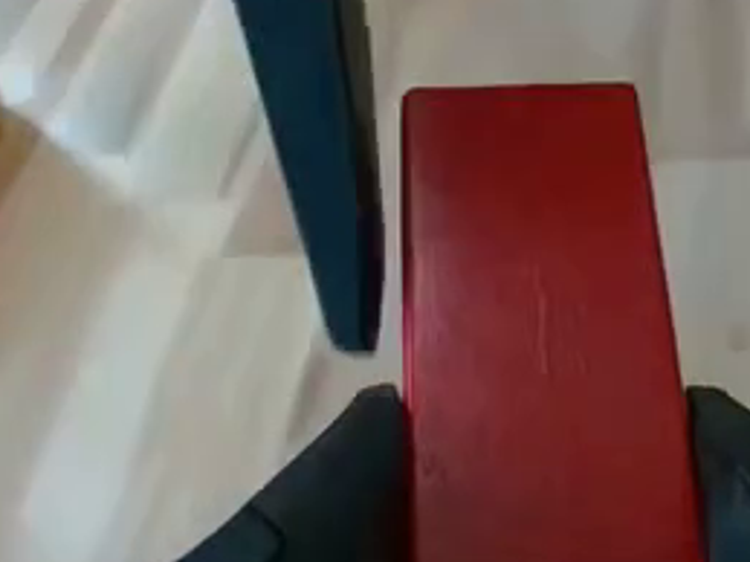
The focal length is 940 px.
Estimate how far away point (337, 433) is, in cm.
9.2
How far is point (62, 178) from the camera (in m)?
0.324
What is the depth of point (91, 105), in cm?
34.5
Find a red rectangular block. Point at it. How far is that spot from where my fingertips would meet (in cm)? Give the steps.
Where the fingertips would meet: at (542, 442), depth ~ 11.0 cm
Red rectangular block: at (542, 328), depth ~ 10.0 cm
Forward = object depth - fingertip depth = 10.0 - 11.0 = -1.0 cm
Right of the fingertips ~ -0.1 cm
Down from the fingertips ~ -1.4 cm
Straight-line distance = sqrt(forward**2 + right**2 + down**2) = sqrt((-1.0)**2 + (-0.1)**2 + (-1.4)**2) = 1.7 cm
